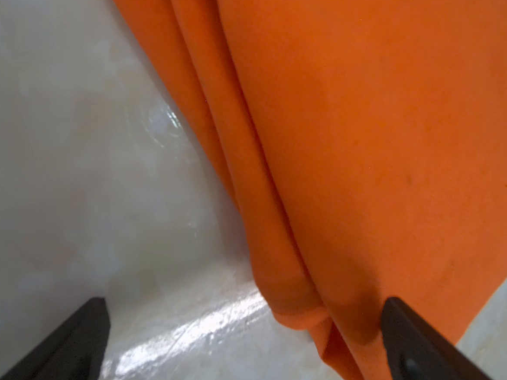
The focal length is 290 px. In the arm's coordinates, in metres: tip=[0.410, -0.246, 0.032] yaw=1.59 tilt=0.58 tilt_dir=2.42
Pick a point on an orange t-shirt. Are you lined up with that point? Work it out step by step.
Orange t-shirt: at (402, 105)
Where the gripper would land: (225, 285)
Error right in the image ~ 0.062 m
Error up in the image ~ 0.065 m
Image right, in the arm's axes = (cos(yaw), sin(yaw)) = (cos(1.59), sin(1.59)) = (-0.019, 1.000)
Image up, in the arm's axes = (-sin(yaw), cos(yaw)) = (-1.000, -0.019)
Move = error right * image right + error up * image up = 0.062 * (-0.019, 1.000) + 0.065 * (-1.000, -0.019) = (-0.066, 0.061) m
Goal = tip + move = (0.410, -0.246) + (-0.066, 0.061) = (0.344, -0.185) m
Distance to move = sqrt((-0.066)**2 + 0.061**2) = 0.090 m
Lined up (within 0.02 m)? 0.090 >= 0.02, so no
